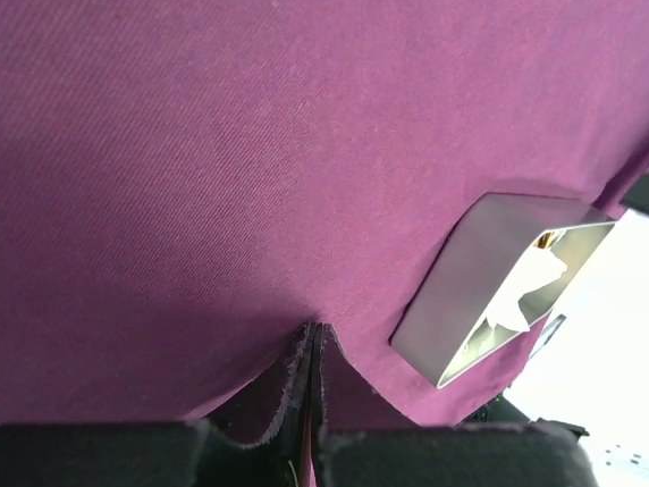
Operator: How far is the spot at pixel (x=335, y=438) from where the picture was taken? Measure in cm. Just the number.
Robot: 3.4
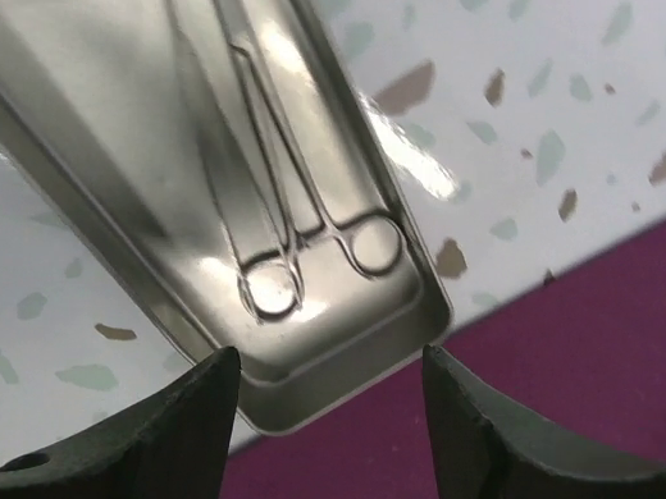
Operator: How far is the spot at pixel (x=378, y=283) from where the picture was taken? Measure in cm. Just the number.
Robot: 20.4
